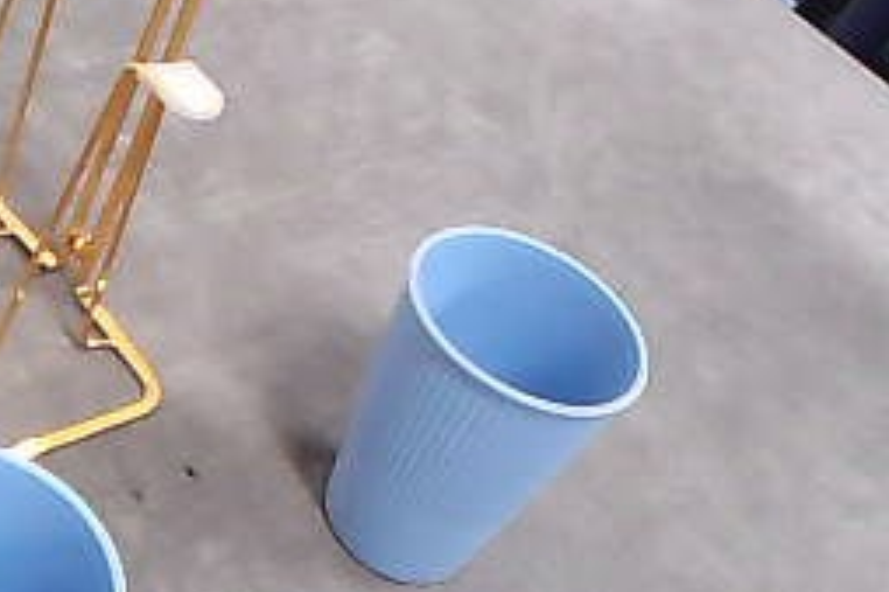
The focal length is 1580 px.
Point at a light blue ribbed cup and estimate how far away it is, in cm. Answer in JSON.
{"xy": [467, 432], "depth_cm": 48.9}
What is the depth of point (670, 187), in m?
0.800
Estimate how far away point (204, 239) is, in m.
0.649
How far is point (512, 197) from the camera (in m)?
0.745
